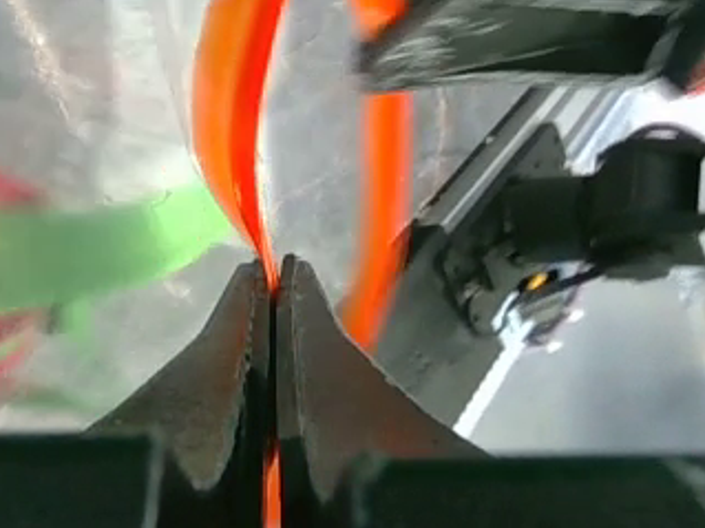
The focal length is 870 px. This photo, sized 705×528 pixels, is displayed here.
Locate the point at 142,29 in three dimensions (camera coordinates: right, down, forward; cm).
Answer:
(-10.1, -11.2, 40.0)

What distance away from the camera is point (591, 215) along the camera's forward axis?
1.895 ft

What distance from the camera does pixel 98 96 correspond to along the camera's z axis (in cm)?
38.3

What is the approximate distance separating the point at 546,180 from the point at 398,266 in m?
0.136

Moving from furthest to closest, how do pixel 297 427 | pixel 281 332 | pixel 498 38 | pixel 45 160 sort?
pixel 45 160 > pixel 498 38 > pixel 281 332 > pixel 297 427

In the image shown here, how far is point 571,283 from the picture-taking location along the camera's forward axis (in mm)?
669

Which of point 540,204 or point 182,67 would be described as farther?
point 540,204

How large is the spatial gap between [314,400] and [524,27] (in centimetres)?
15.7

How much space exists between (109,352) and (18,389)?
48mm

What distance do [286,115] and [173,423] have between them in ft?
1.343

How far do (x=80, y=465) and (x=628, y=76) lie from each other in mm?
225

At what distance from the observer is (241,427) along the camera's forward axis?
0.271 feet

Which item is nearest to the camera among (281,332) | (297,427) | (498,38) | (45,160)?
(297,427)

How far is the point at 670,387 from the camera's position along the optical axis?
2.917 ft

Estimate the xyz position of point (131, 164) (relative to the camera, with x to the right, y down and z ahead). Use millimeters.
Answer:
(-103, -46, 397)

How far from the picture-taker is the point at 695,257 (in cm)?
55.2

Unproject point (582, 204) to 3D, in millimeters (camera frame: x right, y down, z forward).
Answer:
(152, -41, 591)

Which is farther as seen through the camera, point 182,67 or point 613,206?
point 613,206

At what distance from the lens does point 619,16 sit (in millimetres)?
230

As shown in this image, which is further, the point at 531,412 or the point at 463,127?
the point at 531,412

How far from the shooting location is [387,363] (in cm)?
54.3

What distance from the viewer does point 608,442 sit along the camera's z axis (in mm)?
781

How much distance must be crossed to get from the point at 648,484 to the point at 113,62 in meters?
0.388
